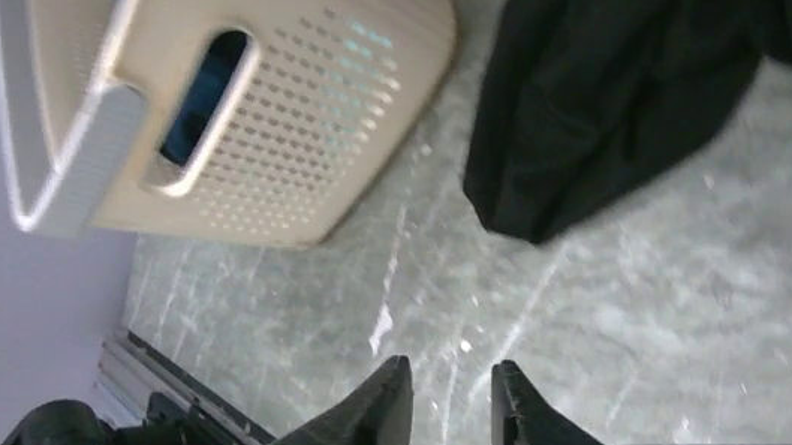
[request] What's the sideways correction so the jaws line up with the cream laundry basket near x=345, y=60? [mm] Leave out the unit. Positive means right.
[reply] -73
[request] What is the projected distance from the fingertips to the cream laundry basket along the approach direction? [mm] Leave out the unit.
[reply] 243
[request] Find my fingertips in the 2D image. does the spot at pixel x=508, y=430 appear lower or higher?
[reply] lower
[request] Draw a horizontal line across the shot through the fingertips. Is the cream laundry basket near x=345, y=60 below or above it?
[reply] above
